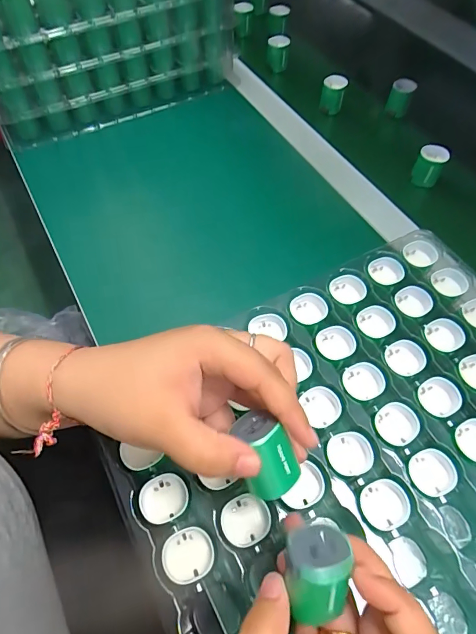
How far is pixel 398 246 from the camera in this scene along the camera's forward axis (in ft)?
1.21

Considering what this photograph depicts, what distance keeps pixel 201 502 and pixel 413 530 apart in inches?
5.87

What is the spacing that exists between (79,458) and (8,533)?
16.3cm

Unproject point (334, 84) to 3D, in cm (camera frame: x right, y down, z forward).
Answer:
(12.6, -30.4, 52.9)

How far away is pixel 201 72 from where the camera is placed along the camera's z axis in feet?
1.68

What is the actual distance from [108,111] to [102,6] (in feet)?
0.34

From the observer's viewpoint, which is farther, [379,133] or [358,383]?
[379,133]

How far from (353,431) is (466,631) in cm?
13.4

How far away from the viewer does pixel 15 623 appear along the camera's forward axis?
0.16 m

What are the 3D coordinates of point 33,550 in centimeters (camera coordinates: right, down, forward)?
(-9.7, 11.1, 19.3)

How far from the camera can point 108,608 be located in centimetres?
29.1

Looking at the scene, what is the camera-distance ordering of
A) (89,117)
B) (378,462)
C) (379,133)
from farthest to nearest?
(379,133), (89,117), (378,462)

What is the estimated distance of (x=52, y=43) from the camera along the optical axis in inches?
16.15

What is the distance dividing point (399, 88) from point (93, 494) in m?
0.57

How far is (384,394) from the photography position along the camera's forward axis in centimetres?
29.1

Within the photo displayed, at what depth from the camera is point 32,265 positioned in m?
1.25

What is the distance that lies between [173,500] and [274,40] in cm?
59.9

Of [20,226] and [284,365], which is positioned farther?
[20,226]

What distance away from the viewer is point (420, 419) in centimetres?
28.3

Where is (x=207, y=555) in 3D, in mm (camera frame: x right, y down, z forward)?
(-19, 148, 250)

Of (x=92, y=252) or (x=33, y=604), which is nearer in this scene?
(x=33, y=604)

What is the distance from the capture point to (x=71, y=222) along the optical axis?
0.60 m

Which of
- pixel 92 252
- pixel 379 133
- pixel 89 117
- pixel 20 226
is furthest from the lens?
pixel 20 226
